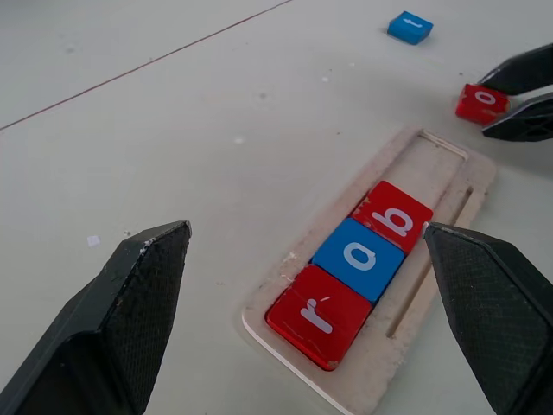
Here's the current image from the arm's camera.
Looking at this photo, would you say the spot at pixel <260, 358> is nearer to the camera than the spot at pixel <494, 126>? Reply YES or NO.

YES.

quick q: the spot at pixel <308, 378> farther from cam than the spot at pixel <499, 105>? Reply YES or NO.

NO.

I wonder if the spot at pixel <235, 392> is further away from the camera than the spot at pixel <420, 50>. Reply YES or NO.

NO.

Find the real distance, not the image one, between the spot at pixel <257, 29> and the spot at pixel <260, 358>. Give it in mm.

Roughly 263 mm in a straight line.

how far away is the spot at pixel <257, 29> from the camera in this shot
Give it in mm.

Close to 288 mm.

Could you work out the distance between the spot at pixel <235, 392> and the spot at pixel <420, 50> in mm?

306 mm

